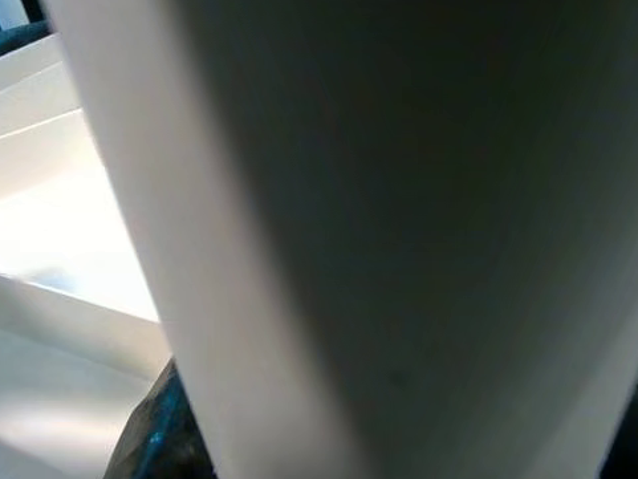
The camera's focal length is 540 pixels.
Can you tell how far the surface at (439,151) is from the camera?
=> approx. 4.2 centimetres
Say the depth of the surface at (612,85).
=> approx. 4.4 centimetres
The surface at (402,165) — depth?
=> approx. 4.3 centimetres
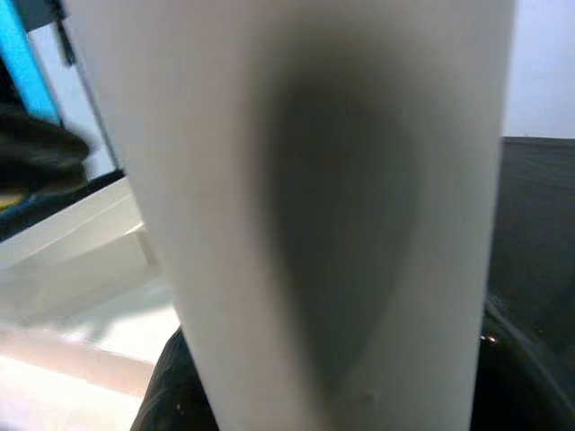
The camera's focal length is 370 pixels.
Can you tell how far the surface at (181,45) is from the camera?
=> approx. 4.1 centimetres
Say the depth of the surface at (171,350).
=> approx. 6.8 centimetres
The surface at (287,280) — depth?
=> approx. 5.1 centimetres
